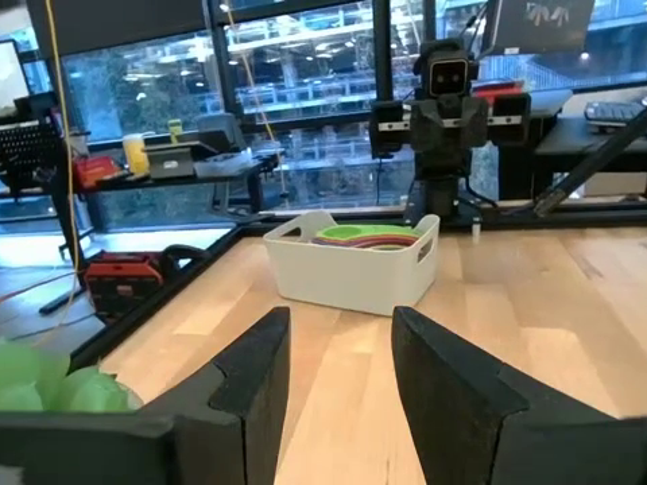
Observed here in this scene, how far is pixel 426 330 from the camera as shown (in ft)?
0.298

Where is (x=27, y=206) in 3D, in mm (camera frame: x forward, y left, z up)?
(3887, 2758, 333)

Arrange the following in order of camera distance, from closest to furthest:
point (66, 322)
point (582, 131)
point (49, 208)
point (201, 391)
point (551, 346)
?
point (201, 391) → point (551, 346) → point (582, 131) → point (66, 322) → point (49, 208)

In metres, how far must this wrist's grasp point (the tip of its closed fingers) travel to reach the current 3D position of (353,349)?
0.341

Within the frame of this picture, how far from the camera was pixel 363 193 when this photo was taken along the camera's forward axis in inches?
138.64

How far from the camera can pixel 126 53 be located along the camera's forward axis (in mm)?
3547

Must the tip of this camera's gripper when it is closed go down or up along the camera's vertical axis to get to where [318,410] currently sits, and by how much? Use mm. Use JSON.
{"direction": "down", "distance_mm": 118}

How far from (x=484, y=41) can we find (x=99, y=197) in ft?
12.634

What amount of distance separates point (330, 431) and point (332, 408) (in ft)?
0.085

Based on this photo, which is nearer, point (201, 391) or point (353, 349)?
point (201, 391)

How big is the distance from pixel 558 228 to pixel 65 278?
3.277 meters

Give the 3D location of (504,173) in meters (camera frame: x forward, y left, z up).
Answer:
(1.070, -0.432, 0.166)

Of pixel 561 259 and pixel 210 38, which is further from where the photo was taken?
pixel 210 38

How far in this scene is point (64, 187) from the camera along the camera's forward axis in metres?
2.162

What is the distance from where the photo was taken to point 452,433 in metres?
0.074

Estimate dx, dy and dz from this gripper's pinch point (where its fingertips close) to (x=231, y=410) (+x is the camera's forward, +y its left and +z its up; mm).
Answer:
(-52, 16, -2)

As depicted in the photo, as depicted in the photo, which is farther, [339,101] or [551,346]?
[339,101]

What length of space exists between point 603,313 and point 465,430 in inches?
18.59

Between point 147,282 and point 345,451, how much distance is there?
205.2 centimetres

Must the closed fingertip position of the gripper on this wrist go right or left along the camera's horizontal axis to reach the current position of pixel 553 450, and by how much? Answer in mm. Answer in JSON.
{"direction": "right", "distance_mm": 22}

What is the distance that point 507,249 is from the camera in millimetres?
642

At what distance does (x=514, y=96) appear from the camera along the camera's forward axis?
1.782 ft

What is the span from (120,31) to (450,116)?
3718 mm

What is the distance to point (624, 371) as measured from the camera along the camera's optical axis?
0.371 metres

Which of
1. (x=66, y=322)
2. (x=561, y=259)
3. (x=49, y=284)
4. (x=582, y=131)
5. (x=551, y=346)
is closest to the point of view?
(x=551, y=346)

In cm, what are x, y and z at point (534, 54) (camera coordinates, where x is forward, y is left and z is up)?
(106.8, -50.1, 44.9)

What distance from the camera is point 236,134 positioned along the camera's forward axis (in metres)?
2.614
